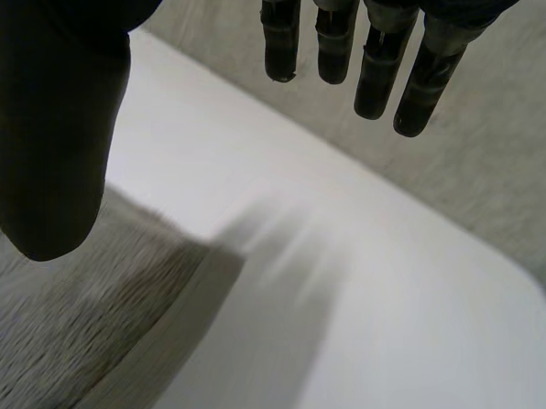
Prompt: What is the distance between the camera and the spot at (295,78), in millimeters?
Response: Its depth is about 550 mm.

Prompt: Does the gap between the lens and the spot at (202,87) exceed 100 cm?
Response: No.

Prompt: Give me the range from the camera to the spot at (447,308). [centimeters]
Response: I'd estimate 31.3 cm.

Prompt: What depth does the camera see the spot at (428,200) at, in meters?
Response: I'd say 0.539 m.

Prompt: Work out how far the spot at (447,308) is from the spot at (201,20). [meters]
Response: About 0.537 m.

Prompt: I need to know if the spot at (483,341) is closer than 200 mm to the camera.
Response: No.

